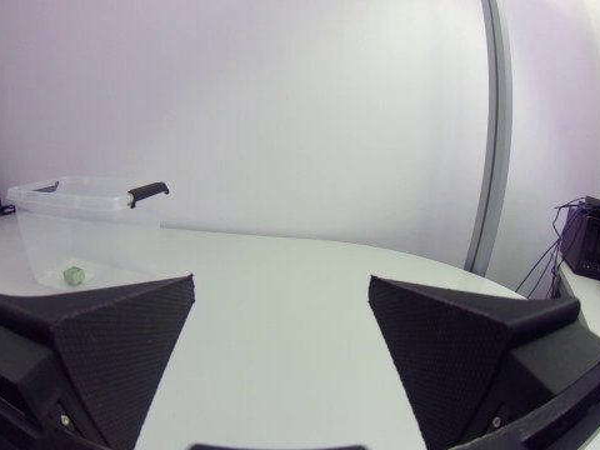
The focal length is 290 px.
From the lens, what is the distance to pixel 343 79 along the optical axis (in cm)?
70.3

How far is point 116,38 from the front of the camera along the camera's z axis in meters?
0.589

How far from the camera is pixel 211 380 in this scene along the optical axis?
274 millimetres

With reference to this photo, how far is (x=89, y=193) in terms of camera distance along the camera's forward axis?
0.465 metres

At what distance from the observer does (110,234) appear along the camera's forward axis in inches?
12.59

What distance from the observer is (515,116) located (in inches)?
31.25

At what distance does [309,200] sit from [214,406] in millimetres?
624

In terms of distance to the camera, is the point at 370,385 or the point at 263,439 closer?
the point at 263,439

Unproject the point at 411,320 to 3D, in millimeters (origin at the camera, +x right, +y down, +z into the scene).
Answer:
(33, 28, 76)

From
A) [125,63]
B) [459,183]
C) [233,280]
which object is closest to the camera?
[233,280]

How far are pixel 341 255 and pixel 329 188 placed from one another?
0.201 m

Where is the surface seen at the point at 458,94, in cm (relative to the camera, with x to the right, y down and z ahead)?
(51.1, -40.6, 73.6)

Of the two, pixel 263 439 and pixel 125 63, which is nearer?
pixel 263 439

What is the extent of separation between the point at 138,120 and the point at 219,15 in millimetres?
382

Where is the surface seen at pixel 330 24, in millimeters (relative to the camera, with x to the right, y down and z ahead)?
(94, -559, 650)

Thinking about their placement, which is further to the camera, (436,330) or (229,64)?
(229,64)

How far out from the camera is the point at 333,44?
0.669m

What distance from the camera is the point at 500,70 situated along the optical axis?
19.68 inches

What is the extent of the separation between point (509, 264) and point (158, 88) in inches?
57.25

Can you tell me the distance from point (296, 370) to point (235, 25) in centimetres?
80.7

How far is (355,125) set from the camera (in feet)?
2.442

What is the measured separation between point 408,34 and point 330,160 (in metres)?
0.473

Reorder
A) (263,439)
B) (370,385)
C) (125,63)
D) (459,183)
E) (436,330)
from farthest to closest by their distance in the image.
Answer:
1. (459,183)
2. (125,63)
3. (370,385)
4. (263,439)
5. (436,330)
